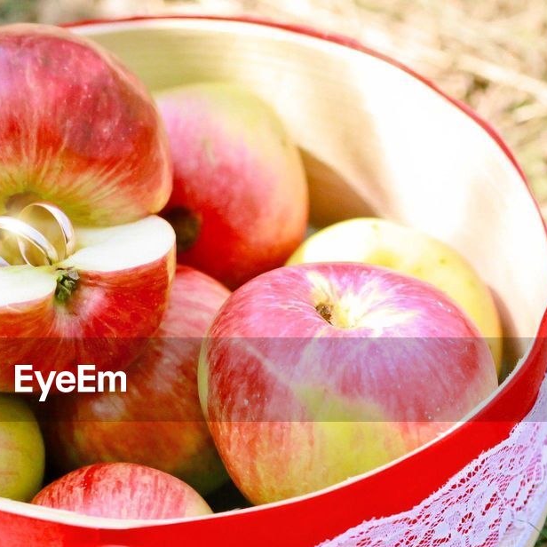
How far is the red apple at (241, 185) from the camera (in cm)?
73.6
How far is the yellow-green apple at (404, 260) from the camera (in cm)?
71.9
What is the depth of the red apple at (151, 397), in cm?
69.4
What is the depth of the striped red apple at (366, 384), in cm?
65.6
